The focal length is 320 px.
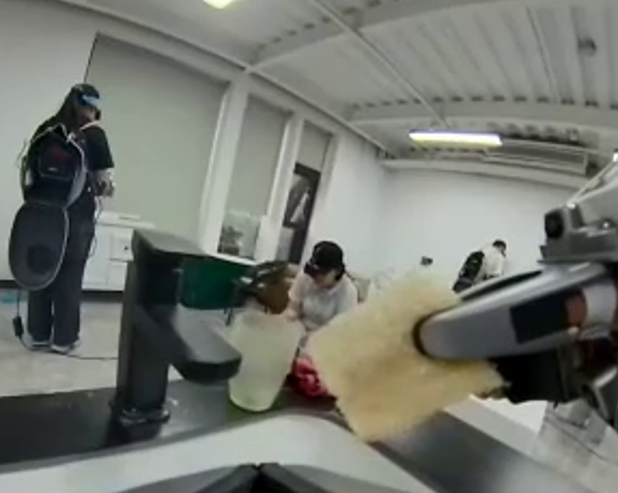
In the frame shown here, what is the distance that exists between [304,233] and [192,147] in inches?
81.96

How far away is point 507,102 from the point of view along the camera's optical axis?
127.43 inches

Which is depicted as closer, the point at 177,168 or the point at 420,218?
the point at 177,168

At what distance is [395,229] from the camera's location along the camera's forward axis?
5278mm

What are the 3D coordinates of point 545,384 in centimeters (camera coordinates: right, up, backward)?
(14.1, -7.3, -16.3)

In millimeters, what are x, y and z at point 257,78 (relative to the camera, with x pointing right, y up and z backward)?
(-566, 2056, -3825)

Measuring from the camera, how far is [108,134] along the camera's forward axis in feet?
9.267

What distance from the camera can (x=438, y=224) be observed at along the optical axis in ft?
15.911

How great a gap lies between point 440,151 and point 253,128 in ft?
8.988

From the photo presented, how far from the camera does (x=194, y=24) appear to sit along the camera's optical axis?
9.714 feet

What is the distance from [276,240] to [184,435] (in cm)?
424.2

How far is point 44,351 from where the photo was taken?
1477mm

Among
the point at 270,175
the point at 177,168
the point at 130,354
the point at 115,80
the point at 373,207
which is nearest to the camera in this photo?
the point at 130,354

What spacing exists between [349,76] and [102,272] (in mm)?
3363

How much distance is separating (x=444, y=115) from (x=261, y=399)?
4.135 m

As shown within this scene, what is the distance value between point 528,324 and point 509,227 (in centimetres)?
475.8

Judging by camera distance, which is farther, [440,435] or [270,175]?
[270,175]

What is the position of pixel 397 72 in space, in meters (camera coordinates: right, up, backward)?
(0.889, 1.717, -3.138)

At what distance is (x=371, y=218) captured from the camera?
549.1 centimetres

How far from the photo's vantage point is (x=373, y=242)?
5626 mm

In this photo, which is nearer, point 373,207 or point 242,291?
point 242,291

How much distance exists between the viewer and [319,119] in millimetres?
4586

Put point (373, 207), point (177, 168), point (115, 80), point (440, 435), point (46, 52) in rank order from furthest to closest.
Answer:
point (373, 207), point (177, 168), point (115, 80), point (46, 52), point (440, 435)
